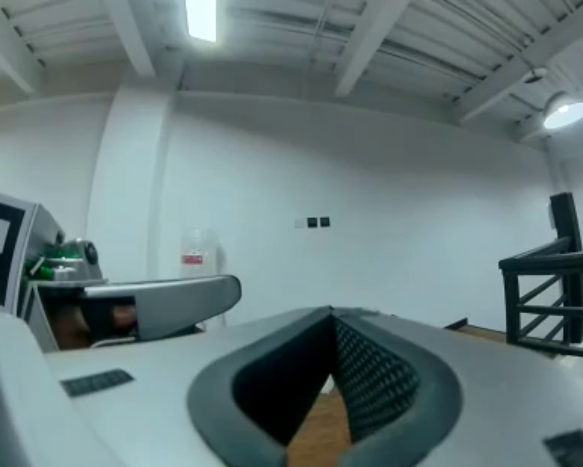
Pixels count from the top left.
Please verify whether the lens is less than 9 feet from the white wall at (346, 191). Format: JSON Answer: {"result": true}
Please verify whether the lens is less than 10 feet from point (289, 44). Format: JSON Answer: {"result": true}
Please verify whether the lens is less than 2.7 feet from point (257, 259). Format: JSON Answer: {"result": false}
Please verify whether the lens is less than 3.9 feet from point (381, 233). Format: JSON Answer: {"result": false}
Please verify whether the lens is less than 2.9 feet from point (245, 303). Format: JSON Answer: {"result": false}
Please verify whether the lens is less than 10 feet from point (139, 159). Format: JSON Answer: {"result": true}
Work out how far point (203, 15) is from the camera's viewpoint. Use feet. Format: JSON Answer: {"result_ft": 3.0}
